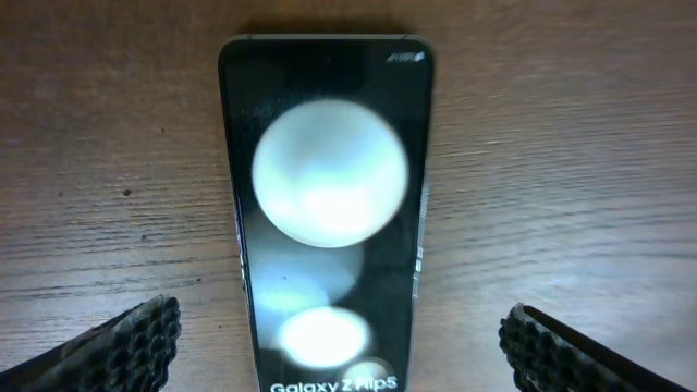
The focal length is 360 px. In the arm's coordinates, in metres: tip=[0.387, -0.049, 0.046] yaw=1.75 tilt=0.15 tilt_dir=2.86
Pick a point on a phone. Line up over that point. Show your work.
Phone: pixel (325, 94)
Going straight down, the gripper lands at: (338, 241)
Error right in the picture ≈ -0.005 m
Error up in the picture ≈ 0.058 m
Picture right, in the arm's axes = (cos(yaw), sin(yaw)) = (cos(1.75), sin(1.75)) = (-0.178, 0.984)
Picture up, in the arm's axes = (-sin(yaw), cos(yaw)) = (-0.984, -0.178)
Move = error right × picture right + error up × picture up = -0.005 × (-0.178, 0.984) + 0.058 × (-0.984, -0.178) = (-0.056, -0.015) m
New position = tip + move = (0.387, -0.049) + (-0.056, -0.015) = (0.331, -0.064) m
Distance to move = √((-0.056)² + (-0.015)²) = 0.058 m
Lined up before moving (within 0.02 m)? 0.058 ≥ 0.02, so no
